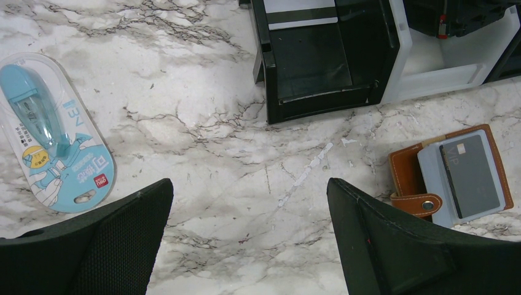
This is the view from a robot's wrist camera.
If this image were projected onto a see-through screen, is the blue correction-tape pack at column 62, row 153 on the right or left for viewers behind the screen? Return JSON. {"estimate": "right"}
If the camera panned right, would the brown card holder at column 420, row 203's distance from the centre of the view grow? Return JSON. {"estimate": "no"}
